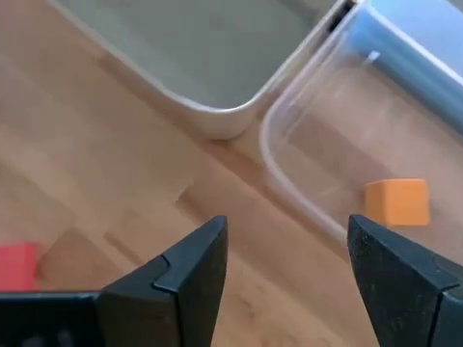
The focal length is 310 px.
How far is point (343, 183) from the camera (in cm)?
23.9
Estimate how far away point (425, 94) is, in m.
0.24
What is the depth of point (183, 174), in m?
0.23
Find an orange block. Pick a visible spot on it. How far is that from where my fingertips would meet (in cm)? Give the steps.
Where the fingertips would meet: at (291, 228), depth ~ 10.9 cm
Orange block: at (395, 197), depth ~ 20.2 cm
Ahead = object depth - fingertip depth = 20.2 - 10.9 = 9.3 cm
Right of the fingertips ~ 7.7 cm
Down from the fingertips ~ -0.4 cm
Straight-line distance = sqrt(ahead**2 + right**2 + down**2) = sqrt(9.3**2 + 7.7**2 + (-0.4)**2) = 12.1 cm
